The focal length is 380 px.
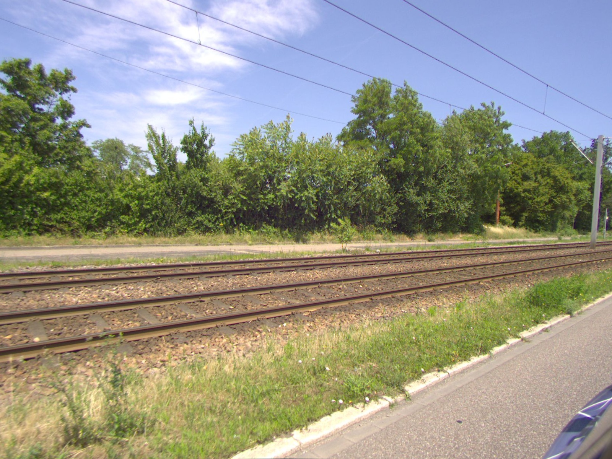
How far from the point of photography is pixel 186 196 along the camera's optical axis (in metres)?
18.1

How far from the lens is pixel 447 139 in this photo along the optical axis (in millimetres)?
34257

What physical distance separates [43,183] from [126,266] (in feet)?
27.1

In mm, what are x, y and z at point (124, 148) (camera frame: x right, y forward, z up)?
(-36408, 74158, 15678)

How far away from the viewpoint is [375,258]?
12756mm

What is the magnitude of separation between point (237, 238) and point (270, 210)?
10.4 feet

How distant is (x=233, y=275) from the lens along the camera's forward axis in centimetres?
901

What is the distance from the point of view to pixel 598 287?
8892mm

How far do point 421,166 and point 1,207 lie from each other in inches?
991

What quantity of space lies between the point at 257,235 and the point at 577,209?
6010cm

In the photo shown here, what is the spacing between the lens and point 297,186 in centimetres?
2235

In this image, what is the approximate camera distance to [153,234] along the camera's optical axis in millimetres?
17776

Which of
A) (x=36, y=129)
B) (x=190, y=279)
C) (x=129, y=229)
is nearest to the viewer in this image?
(x=190, y=279)

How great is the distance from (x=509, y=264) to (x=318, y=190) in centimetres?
1185

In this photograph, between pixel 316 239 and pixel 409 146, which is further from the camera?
pixel 409 146

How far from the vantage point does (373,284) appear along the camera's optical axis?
355 inches

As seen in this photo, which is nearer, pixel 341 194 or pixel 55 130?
pixel 55 130

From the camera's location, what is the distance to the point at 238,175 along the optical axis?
21.8 metres

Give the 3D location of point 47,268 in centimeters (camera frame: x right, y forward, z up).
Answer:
(-612, 866, -89)

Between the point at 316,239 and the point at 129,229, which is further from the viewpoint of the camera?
the point at 316,239

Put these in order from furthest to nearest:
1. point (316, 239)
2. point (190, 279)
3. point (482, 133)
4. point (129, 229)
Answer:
1. point (482, 133)
2. point (316, 239)
3. point (129, 229)
4. point (190, 279)

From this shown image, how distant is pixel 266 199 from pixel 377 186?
30.4 feet

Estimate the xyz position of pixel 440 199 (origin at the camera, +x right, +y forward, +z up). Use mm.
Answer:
(11217, 32410, 2411)
